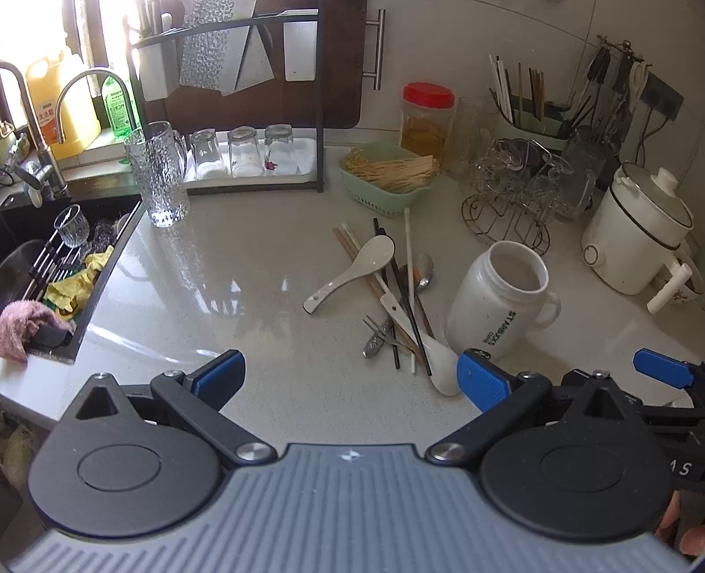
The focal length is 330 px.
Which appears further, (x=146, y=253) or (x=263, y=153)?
(x=263, y=153)

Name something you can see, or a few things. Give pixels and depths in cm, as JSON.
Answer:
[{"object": "countertop", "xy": [229, 273], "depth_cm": 41.8}, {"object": "metal spoon", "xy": [424, 271], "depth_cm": 42.1}, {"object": "metal fork", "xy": [381, 333], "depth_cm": 37.0}]

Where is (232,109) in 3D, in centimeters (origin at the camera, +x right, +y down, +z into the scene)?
(-20.8, -29.3, 49.5)

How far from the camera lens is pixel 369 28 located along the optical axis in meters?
0.441

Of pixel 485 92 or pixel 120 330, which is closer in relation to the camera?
pixel 120 330

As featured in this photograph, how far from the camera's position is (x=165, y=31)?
1.049 ft

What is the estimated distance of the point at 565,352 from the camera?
366 mm

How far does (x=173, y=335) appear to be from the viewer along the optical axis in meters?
0.351

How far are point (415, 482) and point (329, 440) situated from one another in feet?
0.892

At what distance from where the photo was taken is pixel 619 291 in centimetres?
43.6

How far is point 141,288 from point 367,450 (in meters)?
0.443

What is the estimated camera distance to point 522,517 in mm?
38

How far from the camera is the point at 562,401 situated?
3.16 inches

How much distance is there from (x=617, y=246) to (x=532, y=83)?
13.09 inches

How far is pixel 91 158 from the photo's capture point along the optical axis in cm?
60.5

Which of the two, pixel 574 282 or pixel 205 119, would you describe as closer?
pixel 574 282

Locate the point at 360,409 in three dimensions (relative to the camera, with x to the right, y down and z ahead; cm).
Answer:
(0.8, 13.3, 31.5)

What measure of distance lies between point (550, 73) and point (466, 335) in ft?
1.924
